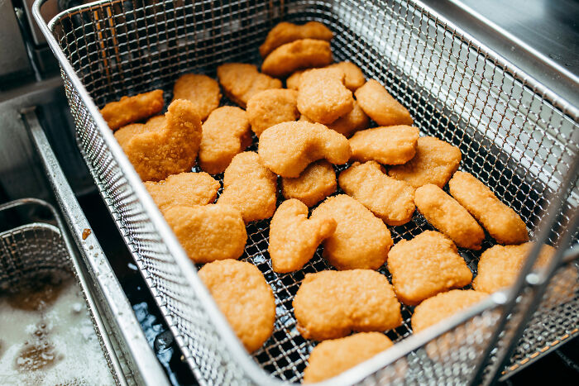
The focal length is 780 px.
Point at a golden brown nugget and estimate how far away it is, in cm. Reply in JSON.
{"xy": [345, 304], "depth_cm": 37.5}
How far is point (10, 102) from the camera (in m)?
0.47
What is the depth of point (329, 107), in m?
0.45
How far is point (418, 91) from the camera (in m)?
0.48
